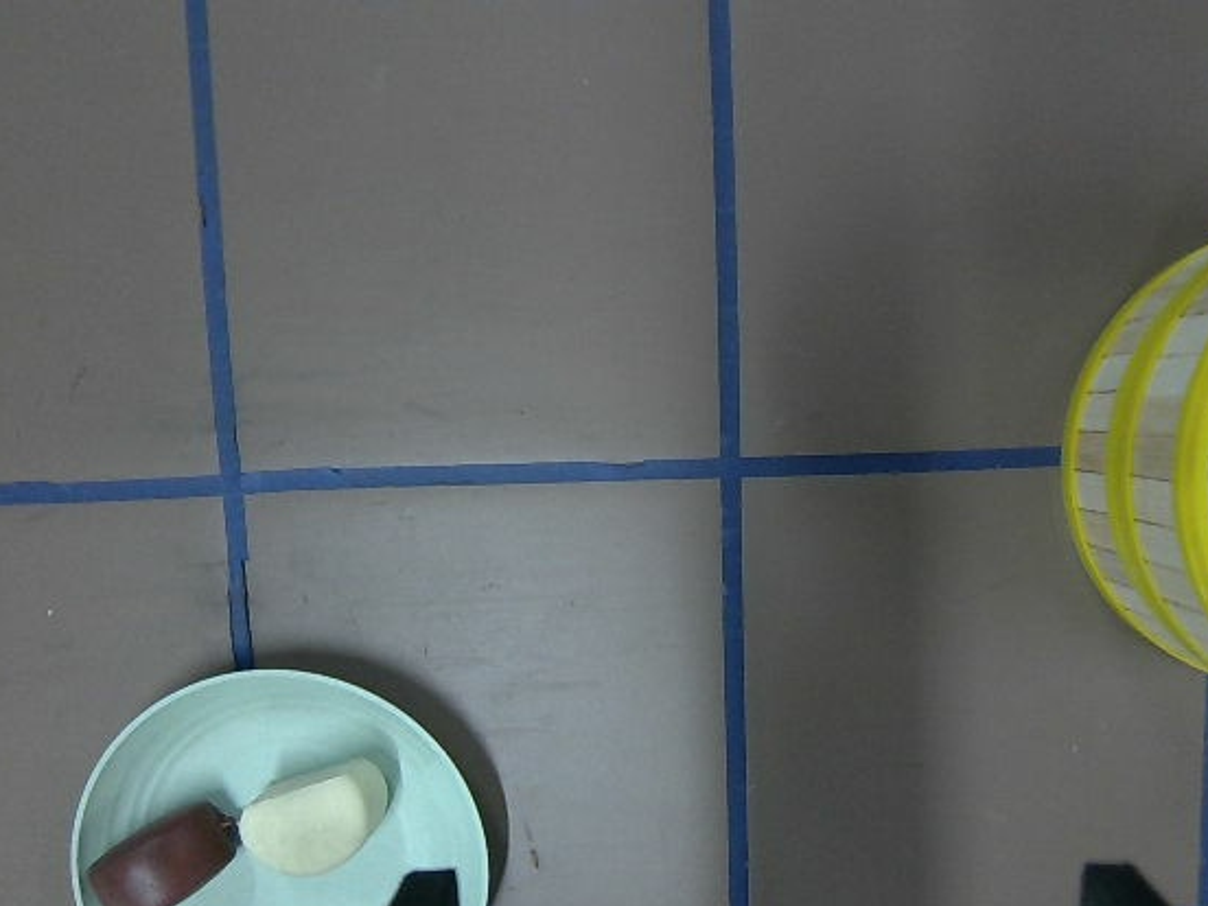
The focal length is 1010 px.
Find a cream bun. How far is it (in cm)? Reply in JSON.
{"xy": [318, 817], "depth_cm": 46.6}
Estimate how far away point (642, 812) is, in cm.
51.2
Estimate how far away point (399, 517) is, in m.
0.49
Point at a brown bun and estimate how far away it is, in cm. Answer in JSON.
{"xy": [160, 867], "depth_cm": 46.7}
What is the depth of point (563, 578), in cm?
49.8
